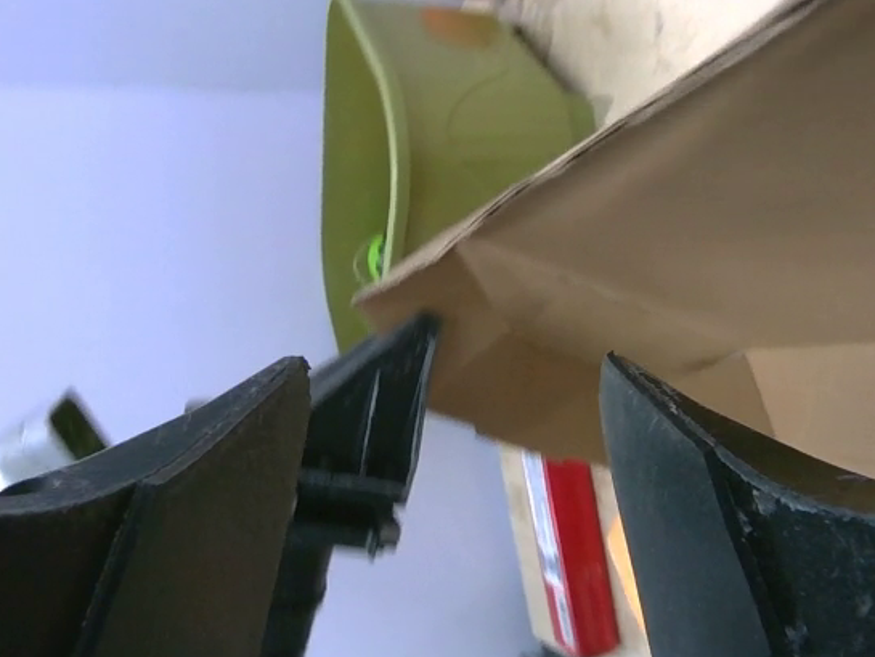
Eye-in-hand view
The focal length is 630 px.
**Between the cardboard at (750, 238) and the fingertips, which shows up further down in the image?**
The fingertips

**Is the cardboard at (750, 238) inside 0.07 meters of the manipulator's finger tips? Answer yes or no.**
No

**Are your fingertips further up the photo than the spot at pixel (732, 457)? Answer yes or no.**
Yes

